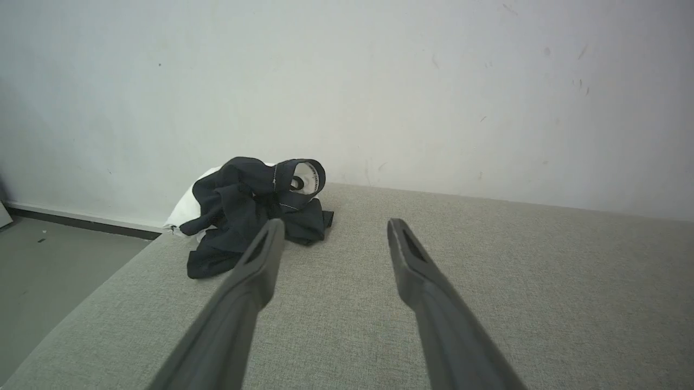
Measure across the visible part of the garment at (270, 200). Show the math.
Actual span ≈ 18.7 cm
Endpoints: (180, 230), (324, 184)
Span in pixels = sqrt((324 - 180)^2 + (230 - 184)^2) = 151 px
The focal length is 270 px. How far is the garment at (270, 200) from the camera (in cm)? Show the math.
Distance = focal length * actual span / span in pixels = 270 * 18.7 / 151 = 33.4 cm
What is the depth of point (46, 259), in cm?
88.0
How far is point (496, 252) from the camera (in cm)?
33.4
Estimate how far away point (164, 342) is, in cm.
24.3
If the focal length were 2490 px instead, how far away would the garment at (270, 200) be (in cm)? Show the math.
Distance = focal length * actual span / span in pixels = 2490 * 18.7 / 151 = 308.4 cm
